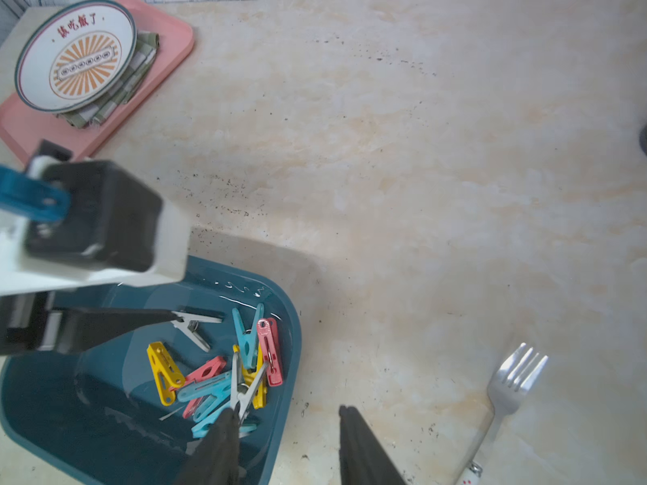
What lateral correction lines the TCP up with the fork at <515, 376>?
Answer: Right 17.3 centimetres
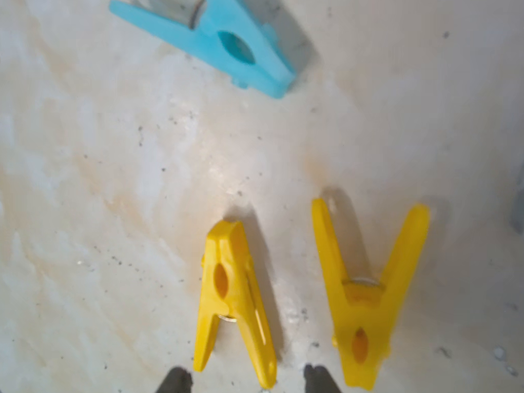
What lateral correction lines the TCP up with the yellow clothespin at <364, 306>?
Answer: Right 3.2 centimetres
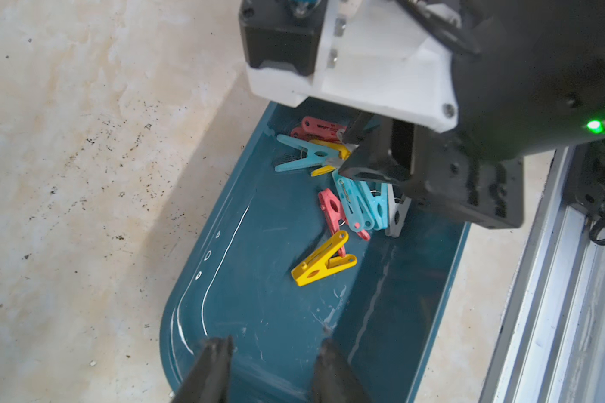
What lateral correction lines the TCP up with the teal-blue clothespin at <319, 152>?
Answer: Right 5.1 centimetres
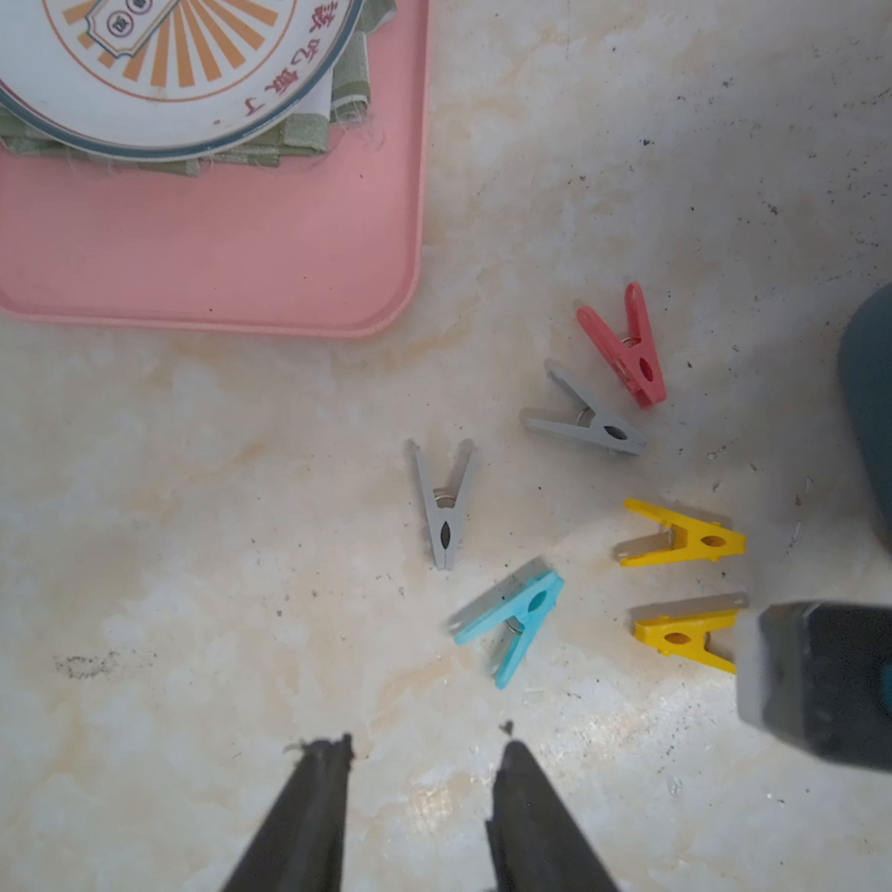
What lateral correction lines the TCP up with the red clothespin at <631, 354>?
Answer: Right 10.8 centimetres
